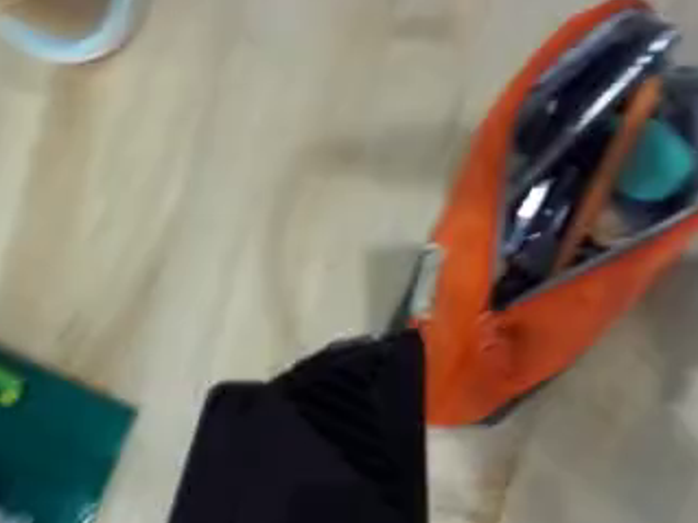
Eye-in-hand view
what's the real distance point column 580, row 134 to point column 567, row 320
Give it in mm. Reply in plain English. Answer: Just about 93 millimeters.
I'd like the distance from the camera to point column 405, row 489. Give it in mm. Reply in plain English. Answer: The depth is 123 millimeters.
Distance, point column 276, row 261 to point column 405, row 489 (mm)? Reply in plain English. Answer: Around 340 millimeters.
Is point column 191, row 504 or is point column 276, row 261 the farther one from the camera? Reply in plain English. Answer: My answer is point column 276, row 261.
